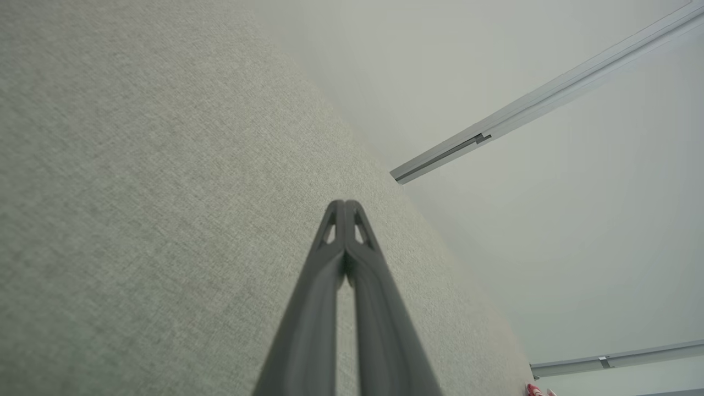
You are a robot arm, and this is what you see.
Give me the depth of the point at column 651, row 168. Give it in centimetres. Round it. Roughly 62cm
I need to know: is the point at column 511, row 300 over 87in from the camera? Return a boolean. False
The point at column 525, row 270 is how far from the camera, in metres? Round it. Roughly 0.85m
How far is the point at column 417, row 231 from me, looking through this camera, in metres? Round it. Roughly 0.39m
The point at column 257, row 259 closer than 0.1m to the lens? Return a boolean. False
